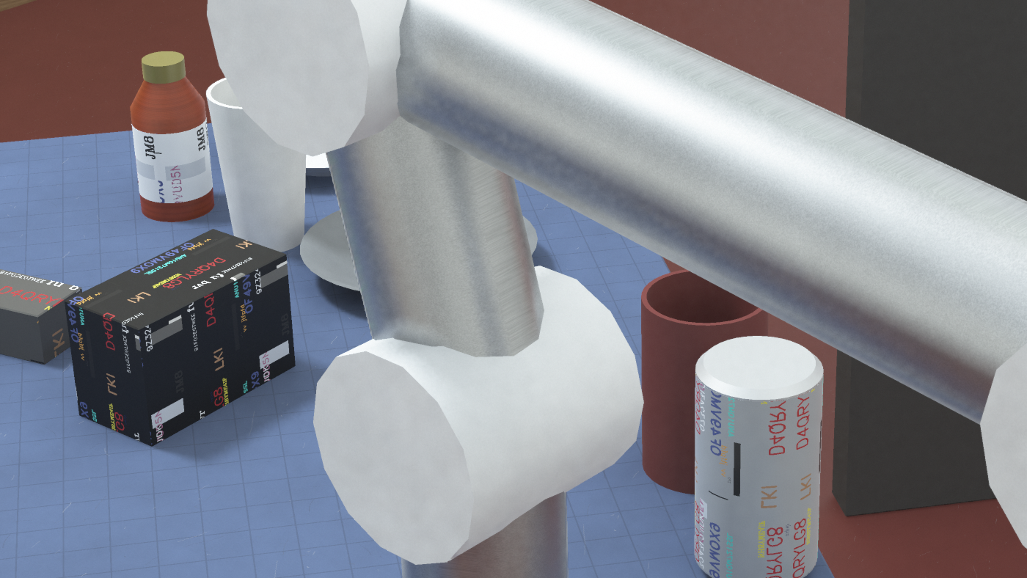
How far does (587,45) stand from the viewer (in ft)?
2.942

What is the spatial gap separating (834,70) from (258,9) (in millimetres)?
3327

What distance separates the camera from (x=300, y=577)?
126.6 cm

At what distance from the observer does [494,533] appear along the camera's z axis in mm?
1025

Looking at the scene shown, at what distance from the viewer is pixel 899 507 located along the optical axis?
9.443 ft

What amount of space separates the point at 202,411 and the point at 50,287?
0.162 metres

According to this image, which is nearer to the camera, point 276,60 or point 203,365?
point 276,60

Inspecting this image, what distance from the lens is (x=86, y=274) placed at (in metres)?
1.610

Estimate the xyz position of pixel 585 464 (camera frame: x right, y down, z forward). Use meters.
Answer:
(0.032, 0.078, 1.037)

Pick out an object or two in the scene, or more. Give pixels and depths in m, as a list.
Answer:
- bottle (171, 142): 1.656 m
- box (180, 335): 1.390 m

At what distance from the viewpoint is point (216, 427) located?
1415 mm

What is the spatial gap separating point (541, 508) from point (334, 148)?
19.2cm

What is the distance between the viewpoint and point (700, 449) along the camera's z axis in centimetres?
122.2

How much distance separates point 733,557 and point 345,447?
284 millimetres

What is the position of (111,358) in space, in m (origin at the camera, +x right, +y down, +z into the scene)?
(-0.238, 0.041, 1.388)

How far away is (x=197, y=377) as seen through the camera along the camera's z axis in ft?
4.630

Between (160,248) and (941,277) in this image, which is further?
(160,248)

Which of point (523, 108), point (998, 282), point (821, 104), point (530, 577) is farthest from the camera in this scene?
point (821, 104)
